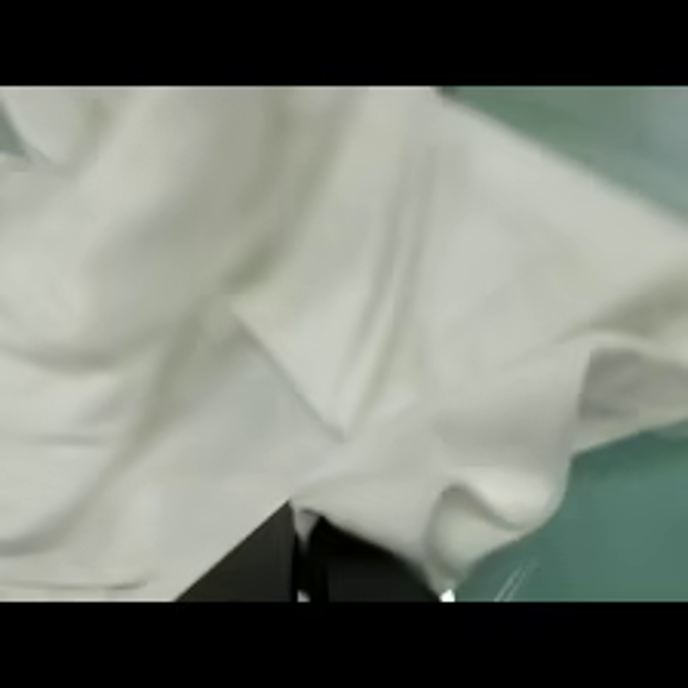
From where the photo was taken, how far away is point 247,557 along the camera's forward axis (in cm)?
15.0

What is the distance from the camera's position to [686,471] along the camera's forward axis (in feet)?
0.574
